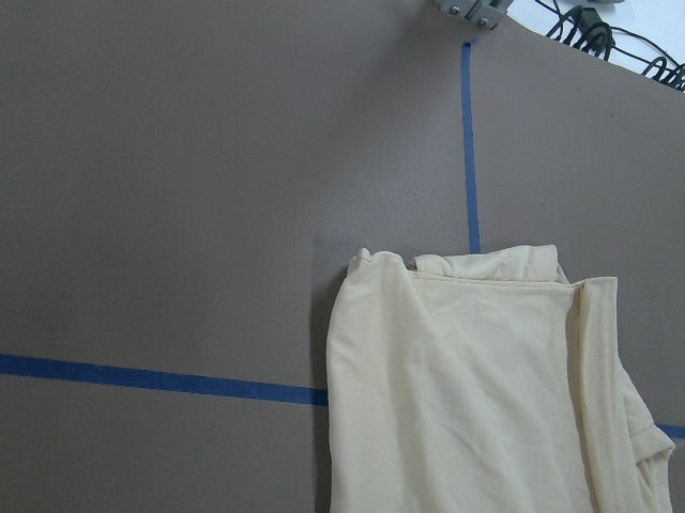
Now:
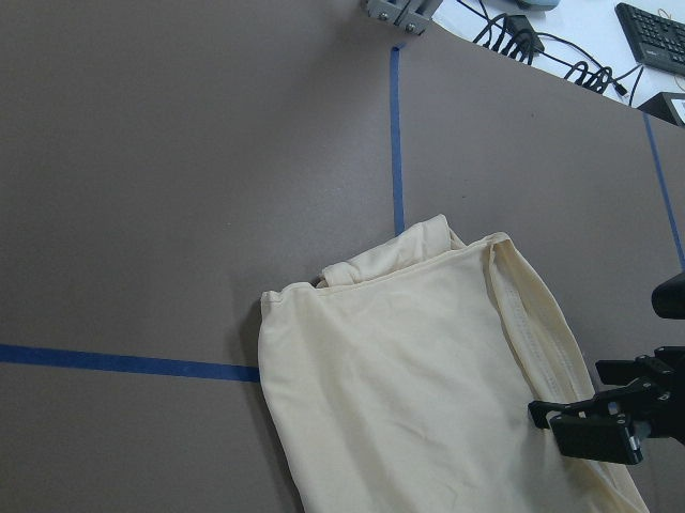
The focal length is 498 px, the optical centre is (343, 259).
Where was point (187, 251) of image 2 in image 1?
[254, 262]
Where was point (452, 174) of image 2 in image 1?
[529, 180]
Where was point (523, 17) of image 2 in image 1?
[592, 10]
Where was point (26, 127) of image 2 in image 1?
[90, 130]
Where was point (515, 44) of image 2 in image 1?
[588, 38]
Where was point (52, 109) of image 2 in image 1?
[117, 111]
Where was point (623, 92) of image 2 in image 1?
out of view
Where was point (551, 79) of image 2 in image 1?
[632, 76]
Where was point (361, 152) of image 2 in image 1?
[432, 155]
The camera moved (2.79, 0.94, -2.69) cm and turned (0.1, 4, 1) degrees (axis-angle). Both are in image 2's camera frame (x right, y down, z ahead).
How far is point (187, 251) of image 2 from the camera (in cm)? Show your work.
Same point in image 1: (254, 262)
Lens distortion: small
With the camera's turn undone = (254, 262) rotated by (-0.1, -4, -1) degrees = (218, 265)
Shift in x = 218 - 187 = 31 px
Pixels from centre = 218 - 343 = -125 px
Depth = (focal length * move right - pixels from centre * move ahead) / shift = (498 * 2.79 - (-125) * (-2.69)) / 31 = (1389.42 - 336.25) / 31 = 1053.17 / 31 = 34.0 cm
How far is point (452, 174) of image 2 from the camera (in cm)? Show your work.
Same point in image 1: (529, 180)
Lens distortion: small
With the camera's turn undone = (529, 180) rotated by (-0.1, -4, -1) degrees = (489, 180)
Shift in x = 489 - 452 = 37 px
Pixels from centre = 489 - 343 = 146 px
Depth = (focal length * move right - pixels from centre * move ahead) / shift = (498 * 2.79 - 146 * (-2.69)) / 37 = (1389.42 - (-392.74)) / 37 = 1782.16 / 37 = 48.2 cm
